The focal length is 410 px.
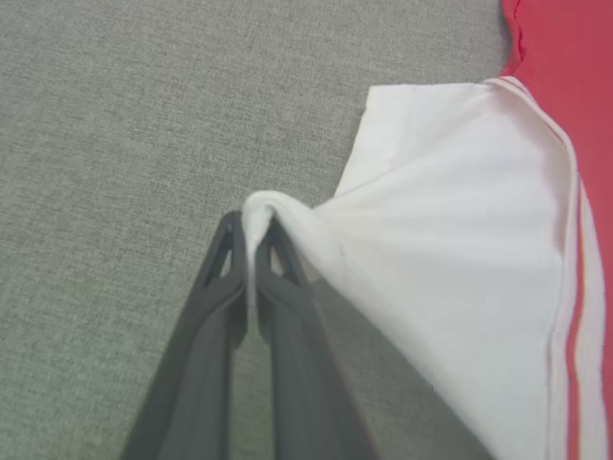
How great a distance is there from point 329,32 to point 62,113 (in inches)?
5.16

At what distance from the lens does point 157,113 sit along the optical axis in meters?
0.162

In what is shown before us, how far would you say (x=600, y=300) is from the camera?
155 millimetres

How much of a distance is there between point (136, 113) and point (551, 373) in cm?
17.6

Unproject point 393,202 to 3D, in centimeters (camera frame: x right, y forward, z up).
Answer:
(3.2, 15.6, 1.1)

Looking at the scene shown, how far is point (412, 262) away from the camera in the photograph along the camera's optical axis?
0.147 meters

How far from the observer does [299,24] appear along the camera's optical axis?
0.655 ft

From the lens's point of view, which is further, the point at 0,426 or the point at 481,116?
the point at 481,116

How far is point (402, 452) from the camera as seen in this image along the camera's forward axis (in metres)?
0.128

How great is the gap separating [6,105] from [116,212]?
0.237ft

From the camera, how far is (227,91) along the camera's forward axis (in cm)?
17.2

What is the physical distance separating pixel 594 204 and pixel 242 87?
156 mm

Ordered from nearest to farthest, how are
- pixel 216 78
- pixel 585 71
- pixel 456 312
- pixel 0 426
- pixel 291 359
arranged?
pixel 291 359, pixel 0 426, pixel 456 312, pixel 216 78, pixel 585 71

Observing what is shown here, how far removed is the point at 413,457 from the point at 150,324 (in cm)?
9.0

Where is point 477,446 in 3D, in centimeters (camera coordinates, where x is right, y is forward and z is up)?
(5.2, 13.4, -6.6)

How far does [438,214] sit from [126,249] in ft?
0.374

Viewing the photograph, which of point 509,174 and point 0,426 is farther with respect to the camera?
point 509,174

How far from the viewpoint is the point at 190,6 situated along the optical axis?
19.5cm

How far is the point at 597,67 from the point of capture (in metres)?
0.222

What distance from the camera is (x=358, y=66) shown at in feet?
0.625

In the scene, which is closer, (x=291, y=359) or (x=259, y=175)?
(x=291, y=359)

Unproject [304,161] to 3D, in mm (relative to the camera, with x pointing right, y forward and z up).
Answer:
(-1, 163, 28)

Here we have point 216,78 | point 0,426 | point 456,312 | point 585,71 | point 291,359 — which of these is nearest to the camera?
point 291,359
